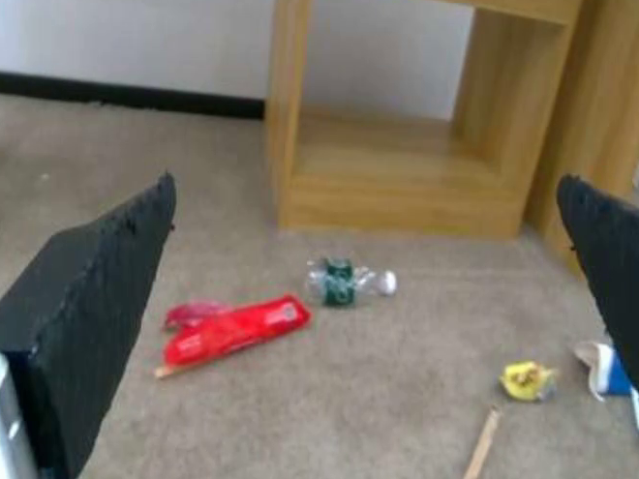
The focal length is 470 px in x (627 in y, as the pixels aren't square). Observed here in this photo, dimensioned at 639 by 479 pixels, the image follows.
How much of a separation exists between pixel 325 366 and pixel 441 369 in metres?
0.188

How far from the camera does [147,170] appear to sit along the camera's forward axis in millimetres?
1057

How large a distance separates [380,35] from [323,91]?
0.689 feet

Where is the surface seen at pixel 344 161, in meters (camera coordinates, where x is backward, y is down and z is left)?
(-1.041, -0.133, -0.056)

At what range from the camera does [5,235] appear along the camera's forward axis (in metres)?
0.820

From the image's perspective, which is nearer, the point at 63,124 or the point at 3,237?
the point at 3,237

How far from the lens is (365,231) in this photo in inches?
40.04

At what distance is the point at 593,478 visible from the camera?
651 millimetres

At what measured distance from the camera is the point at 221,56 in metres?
1.285

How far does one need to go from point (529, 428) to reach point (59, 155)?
1012 millimetres

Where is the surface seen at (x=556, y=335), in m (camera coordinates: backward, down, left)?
(-0.864, 0.132, -0.440)

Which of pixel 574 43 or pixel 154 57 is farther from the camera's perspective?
pixel 154 57

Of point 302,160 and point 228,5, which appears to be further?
point 228,5

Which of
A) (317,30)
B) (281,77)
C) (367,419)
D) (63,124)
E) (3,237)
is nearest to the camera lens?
(367,419)

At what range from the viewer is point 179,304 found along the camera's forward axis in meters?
0.767

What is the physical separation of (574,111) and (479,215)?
273mm

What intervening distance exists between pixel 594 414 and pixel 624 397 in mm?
79

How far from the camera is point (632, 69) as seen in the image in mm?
881

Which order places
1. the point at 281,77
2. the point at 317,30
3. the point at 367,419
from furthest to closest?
1. the point at 317,30
2. the point at 281,77
3. the point at 367,419

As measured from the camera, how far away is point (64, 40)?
3.930 feet

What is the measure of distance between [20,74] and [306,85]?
29.68 inches

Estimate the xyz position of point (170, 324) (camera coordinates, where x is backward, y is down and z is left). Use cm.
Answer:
(-71.7, 9.5, 22.3)

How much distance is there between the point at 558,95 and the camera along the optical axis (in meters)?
1.071
